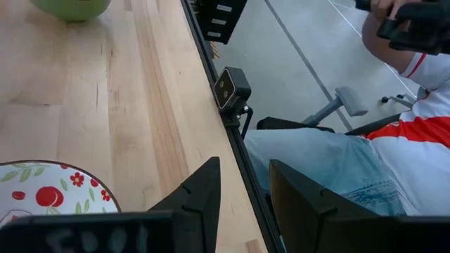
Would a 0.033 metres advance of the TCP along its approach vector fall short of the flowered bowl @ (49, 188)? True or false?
true
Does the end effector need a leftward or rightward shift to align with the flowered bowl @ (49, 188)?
left
